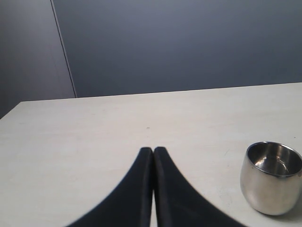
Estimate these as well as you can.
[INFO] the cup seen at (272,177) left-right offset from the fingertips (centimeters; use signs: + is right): +15.5
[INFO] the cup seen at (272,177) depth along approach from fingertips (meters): 0.146
